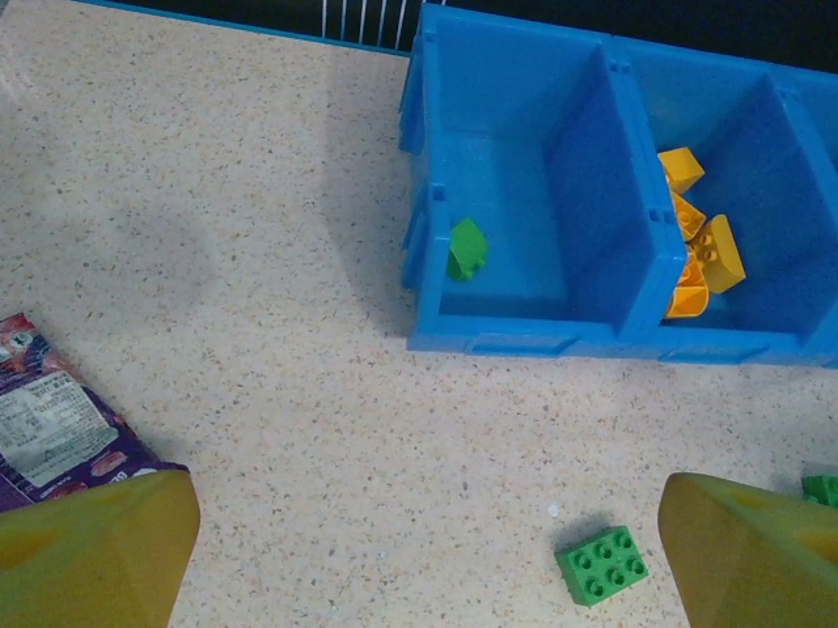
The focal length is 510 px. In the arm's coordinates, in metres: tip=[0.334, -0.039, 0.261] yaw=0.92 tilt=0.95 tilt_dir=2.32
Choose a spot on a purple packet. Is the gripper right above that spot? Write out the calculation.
Purple packet: at (66, 444)
Where the gripper would land: (336, 545)
Gap right in the picture: about -0.158 m
Gap up in the picture: about 0.049 m
Picture right, in the arm's axes = (cos(yaw), sin(yaw)) = (cos(0.92), sin(0.92)) = (0.606, 0.796)
Picture up, in the arm's axes = (-sin(yaw), cos(yaw)) = (-0.796, 0.606)
Move = gap right * picture right + gap up * picture up = -0.158 * (0.606, 0.796) + 0.049 * (-0.796, 0.606) = (-0.135, -0.096) m
Target = tip + move = (0.334, -0.039) + (-0.135, -0.096) = (0.199, -0.135) m
Length of the move = sqrt((-0.135)^2 + (-0.096)^2) = 0.166 m
Lined up (within 0.02 m)? 0.166 >= 0.02, so no
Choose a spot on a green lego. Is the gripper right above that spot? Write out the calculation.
Green lego: at (604, 565)
Where the gripper would land: (336, 545)
Gap right in the picture: about 0.168 m
Gap up in the picture: about -0.011 m
Picture right, in the arm's axes = (cos(yaw), sin(yaw)) = (cos(0.92), sin(0.92)) = (0.606, 0.796)
Picture up, in the arm's axes = (-sin(yaw), cos(yaw)) = (-0.796, 0.606)
Move = gap right * picture right + gap up * picture up = 0.168 * (0.606, 0.796) + (-0.011) * (-0.796, 0.606) = (0.111, 0.127) m
Target = tip + move = (0.334, -0.039) + (0.111, 0.127) = (0.445, 0.088) m
Length of the move = sqrt(0.111^2 + 0.127^2) = 0.169 m
Lined up (within 0.02 m)? 0.169 >= 0.02, so no
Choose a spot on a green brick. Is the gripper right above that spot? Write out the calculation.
Green brick: at (819, 487)
Where the gripper would land: (336, 545)
Gap right in the picture: about 0.354 m
Gap up in the picture: about 0.042 m
Picture right, in the arm's axes = (cos(yaw), sin(yaw)) = (cos(0.92), sin(0.92)) = (0.606, 0.796)
Picture up, in the arm's axes = (-sin(yaw), cos(yaw)) = (-0.796, 0.606)
Move = gap right * picture right + gap up * picture up = 0.354 * (0.606, 0.796) + 0.042 * (-0.796, 0.606) = (0.181, 0.307) m
Target = tip + move = (0.334, -0.039) + (0.181, 0.307) = (0.515, 0.268) m
Length of the move = sqrt(0.181^2 + 0.307^2) = 0.356 m
Lined up (within 0.02 m)? 0.356 >= 0.02, so no
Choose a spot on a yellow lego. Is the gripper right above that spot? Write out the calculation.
Yellow lego: at (714, 245)
Where the gripper would land: (336, 545)
Gap right in the picture: about 0.299 m
Gap up in the picture: about 0.236 m
Picture right, in the arm's axes = (cos(yaw), sin(yaw)) = (cos(0.92), sin(0.92)) = (0.606, 0.796)
Picture up, in the arm's axes = (-sin(yaw), cos(yaw)) = (-0.796, 0.606)
Move = gap right * picture right + gap up * picture up = 0.299 * (0.606, 0.796) + 0.236 * (-0.796, 0.606) = (-0.007, 0.381) m
Target = tip + move = (0.334, -0.039) + (-0.007, 0.381) = (0.327, 0.342) m
Length of the move = sqrt((-0.007)^2 + 0.381^2) = 0.381 m
Lined up (within 0.02 m)? 0.381 >= 0.02, so no
